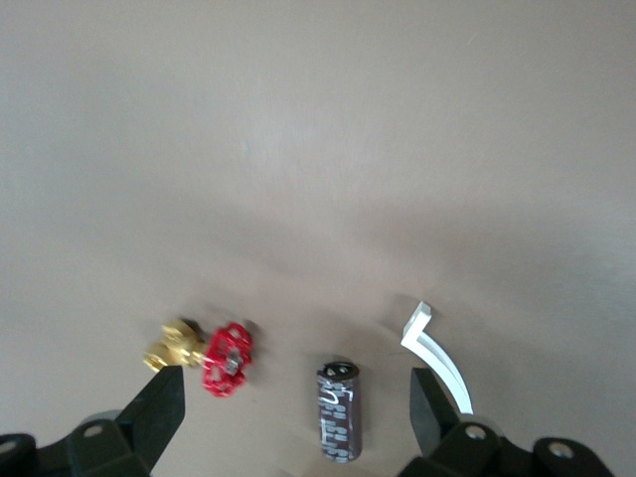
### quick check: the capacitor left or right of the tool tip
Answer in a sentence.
Relative to my fingers, the capacitor is on my right.

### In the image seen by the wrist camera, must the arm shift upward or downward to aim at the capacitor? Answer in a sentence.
To point right at the capacitor, the image-frame shift for the gripper is down.

